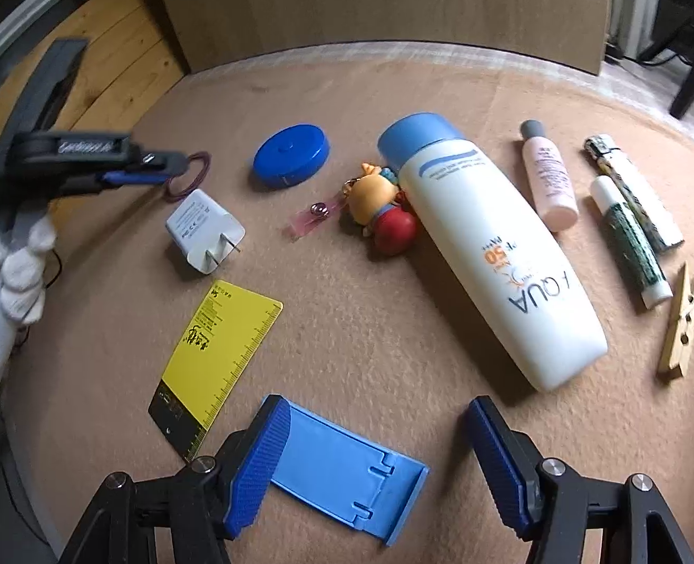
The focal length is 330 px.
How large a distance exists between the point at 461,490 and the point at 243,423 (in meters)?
0.10

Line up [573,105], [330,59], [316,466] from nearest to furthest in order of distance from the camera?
[316,466] < [573,105] < [330,59]

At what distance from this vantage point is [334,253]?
15.9cm

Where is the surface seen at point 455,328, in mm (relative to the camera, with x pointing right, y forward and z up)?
(44, 126, -18)

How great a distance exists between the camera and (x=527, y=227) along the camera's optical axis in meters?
0.11

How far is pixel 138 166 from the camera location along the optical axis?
0.591 feet

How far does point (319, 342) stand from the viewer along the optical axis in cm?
14.1

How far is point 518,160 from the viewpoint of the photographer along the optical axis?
6.01 inches

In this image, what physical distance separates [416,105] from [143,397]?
255 mm

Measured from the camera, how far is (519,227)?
0.367 ft

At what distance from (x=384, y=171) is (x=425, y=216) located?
0.03m

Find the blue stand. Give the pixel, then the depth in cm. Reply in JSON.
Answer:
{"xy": [347, 483], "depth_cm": 10.9}

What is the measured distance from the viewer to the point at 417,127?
14.7 cm

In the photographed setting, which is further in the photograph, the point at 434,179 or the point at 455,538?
the point at 434,179

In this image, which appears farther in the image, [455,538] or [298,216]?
[298,216]

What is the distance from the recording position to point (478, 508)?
0.303 feet

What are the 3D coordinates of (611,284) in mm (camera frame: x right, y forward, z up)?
(118, 111, 2)

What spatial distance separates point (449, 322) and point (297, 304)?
71mm
